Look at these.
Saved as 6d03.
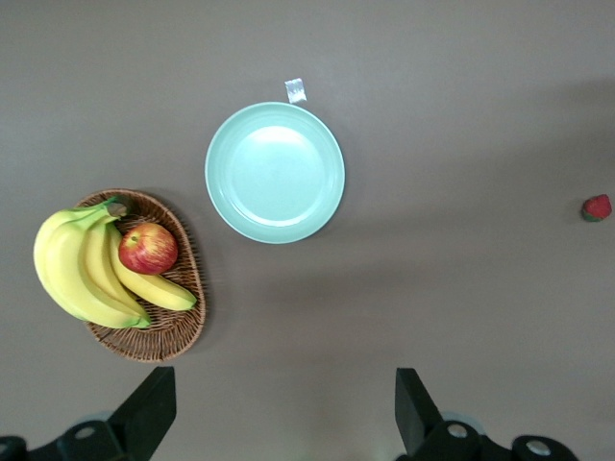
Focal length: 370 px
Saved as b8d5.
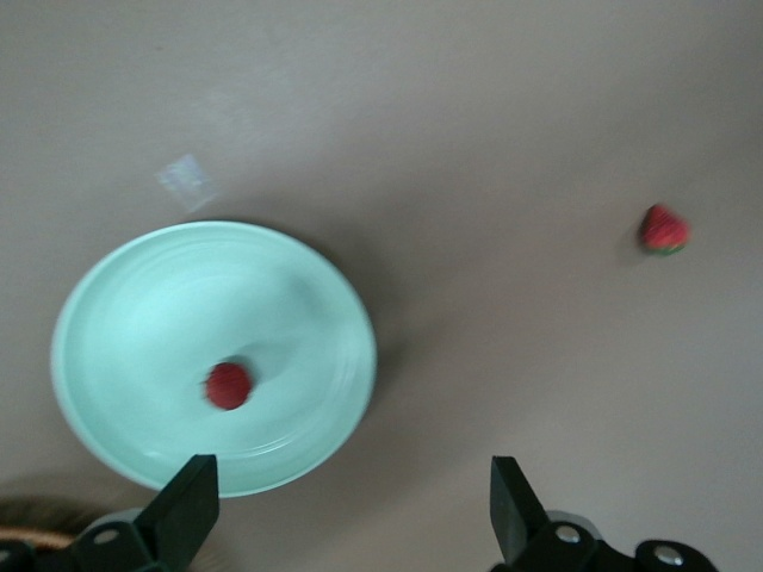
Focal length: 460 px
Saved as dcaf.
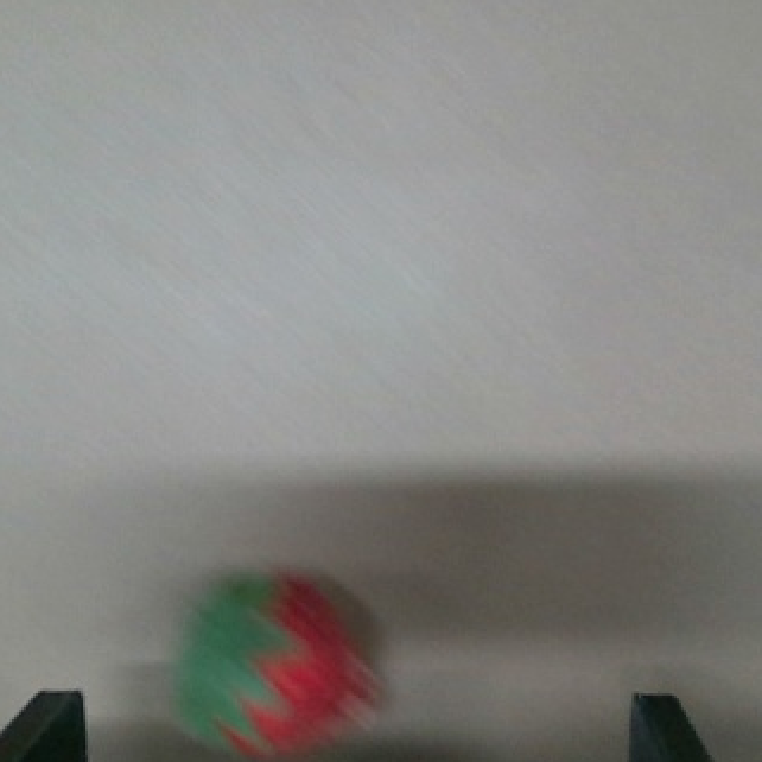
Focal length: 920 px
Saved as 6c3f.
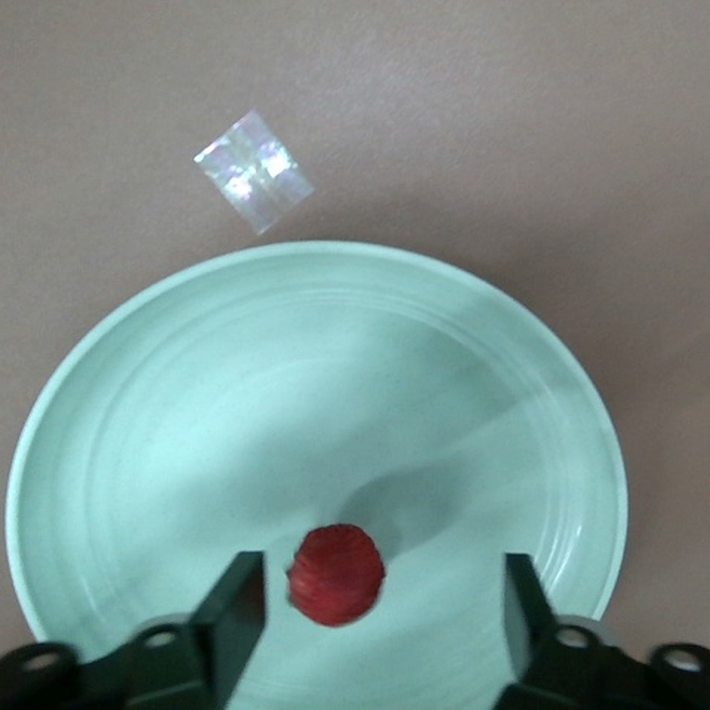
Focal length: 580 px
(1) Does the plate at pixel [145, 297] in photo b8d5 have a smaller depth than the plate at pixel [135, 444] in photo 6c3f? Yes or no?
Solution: No
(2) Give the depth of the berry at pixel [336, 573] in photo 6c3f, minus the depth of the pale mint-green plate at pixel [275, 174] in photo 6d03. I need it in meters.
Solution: -0.356 m
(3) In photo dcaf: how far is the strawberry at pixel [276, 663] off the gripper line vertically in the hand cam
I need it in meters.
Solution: Up by 0.011 m
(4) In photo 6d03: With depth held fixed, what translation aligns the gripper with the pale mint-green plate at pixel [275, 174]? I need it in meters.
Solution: Left by 0.042 m and up by 0.116 m
